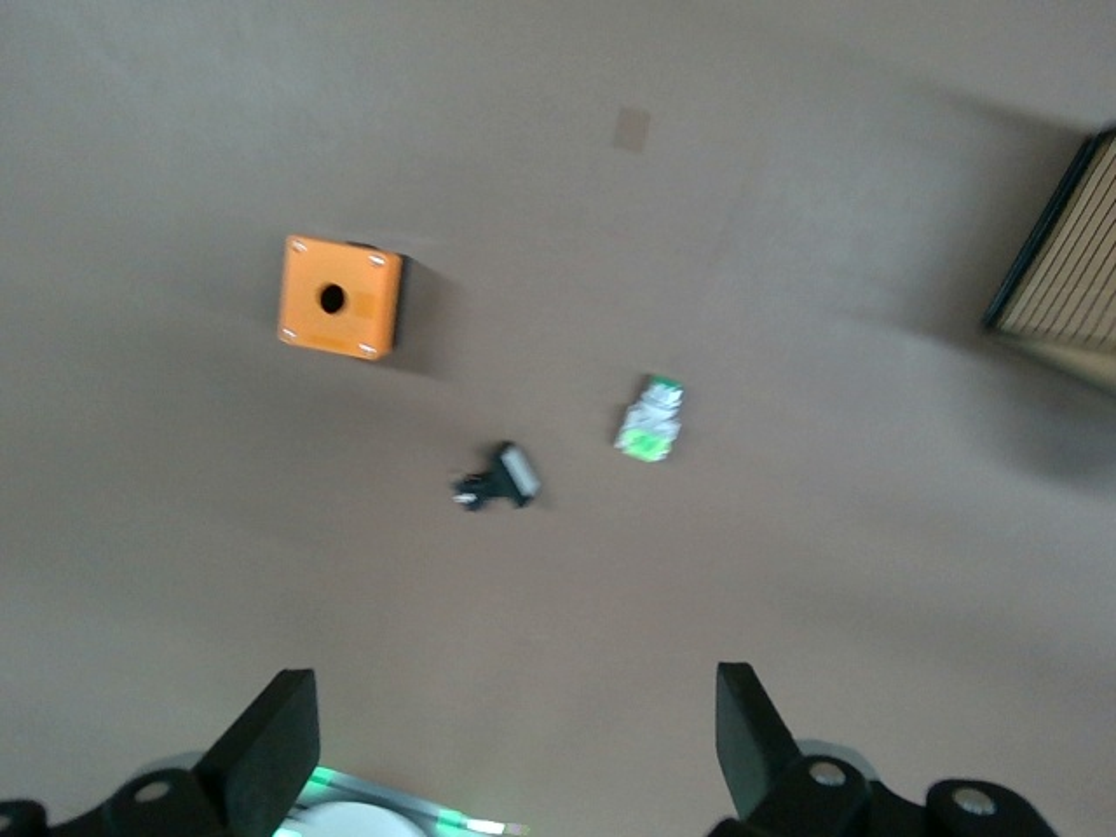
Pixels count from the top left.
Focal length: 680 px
Ignore everything else; how wide is the green-and-white switch in millimeters?

45 millimeters.

Could you tell me how long the green-and-white switch is in the real world in millimeters?

68 millimeters.

Where along the depth axis is the green-and-white switch, counting from the camera in millimeters?

529 millimeters.

